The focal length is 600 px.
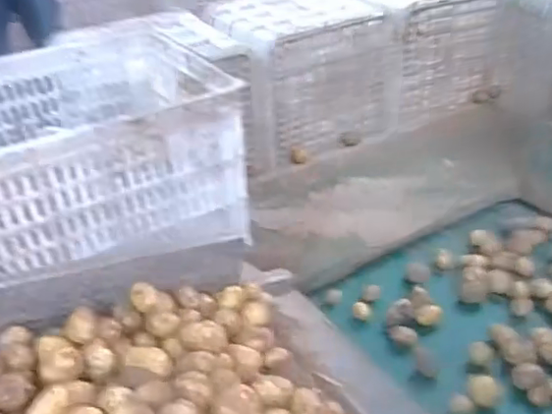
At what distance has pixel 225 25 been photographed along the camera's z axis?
135.2 cm

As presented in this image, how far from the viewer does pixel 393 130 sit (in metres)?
1.450

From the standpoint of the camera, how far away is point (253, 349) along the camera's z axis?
2.621ft

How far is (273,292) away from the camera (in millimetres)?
1101

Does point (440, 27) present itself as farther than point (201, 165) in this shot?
Yes

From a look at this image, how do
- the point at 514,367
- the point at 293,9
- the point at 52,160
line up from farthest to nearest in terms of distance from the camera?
the point at 293,9, the point at 514,367, the point at 52,160

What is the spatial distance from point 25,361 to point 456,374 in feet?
2.232

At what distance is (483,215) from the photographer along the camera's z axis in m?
1.363

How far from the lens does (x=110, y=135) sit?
0.760m

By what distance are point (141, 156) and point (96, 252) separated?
0.144 metres

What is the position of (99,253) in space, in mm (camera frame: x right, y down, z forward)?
(-240, 63, 820)

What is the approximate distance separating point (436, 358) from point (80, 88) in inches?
30.26

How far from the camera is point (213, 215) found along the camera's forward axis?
891 millimetres

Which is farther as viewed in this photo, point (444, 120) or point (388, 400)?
point (444, 120)

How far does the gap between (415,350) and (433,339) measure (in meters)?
0.037

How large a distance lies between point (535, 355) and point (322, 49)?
2.477 ft

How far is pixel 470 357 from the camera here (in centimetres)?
103.2

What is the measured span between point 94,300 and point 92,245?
0.074 metres

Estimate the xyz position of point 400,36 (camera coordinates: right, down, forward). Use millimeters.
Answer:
(290, -396, 1392)

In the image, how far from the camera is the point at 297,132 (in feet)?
4.453

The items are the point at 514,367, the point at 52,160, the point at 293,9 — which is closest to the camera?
the point at 52,160

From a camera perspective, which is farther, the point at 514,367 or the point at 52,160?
the point at 514,367

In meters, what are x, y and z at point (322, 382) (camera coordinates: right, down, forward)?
(0.063, 0.235, 0.805)
